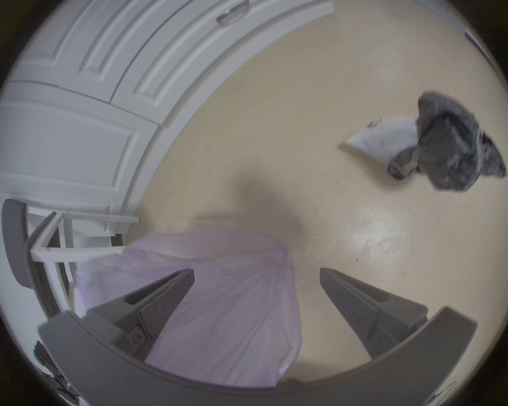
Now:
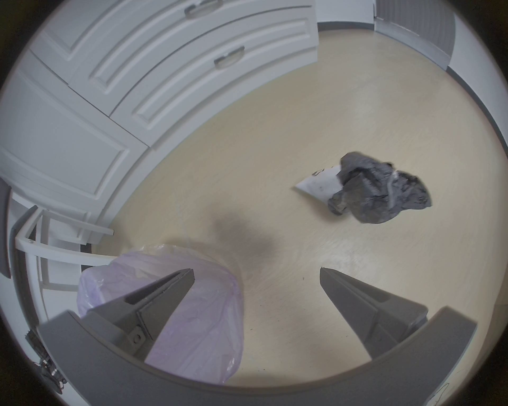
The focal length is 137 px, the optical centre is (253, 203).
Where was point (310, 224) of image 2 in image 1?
[365, 192]
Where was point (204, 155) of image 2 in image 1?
[222, 121]
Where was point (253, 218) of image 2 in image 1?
[292, 186]
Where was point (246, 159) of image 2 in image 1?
[274, 116]
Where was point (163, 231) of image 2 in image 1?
[187, 212]
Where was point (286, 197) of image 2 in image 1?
[332, 157]
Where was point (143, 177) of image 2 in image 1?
[160, 158]
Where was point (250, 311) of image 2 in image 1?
[291, 298]
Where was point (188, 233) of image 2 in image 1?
[214, 212]
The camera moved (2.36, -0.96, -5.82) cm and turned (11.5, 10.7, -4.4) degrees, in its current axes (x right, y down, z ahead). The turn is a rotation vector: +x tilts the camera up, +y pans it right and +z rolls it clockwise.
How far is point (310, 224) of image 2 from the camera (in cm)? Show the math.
Same point in image 1: (365, 192)
Lens distortion: too large to triangulate
Estimated depth ≈ 26.1 cm
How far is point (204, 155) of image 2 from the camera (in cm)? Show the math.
Same point in image 1: (222, 121)
Lens distortion: too large to triangulate
Estimated depth ≈ 40.9 cm
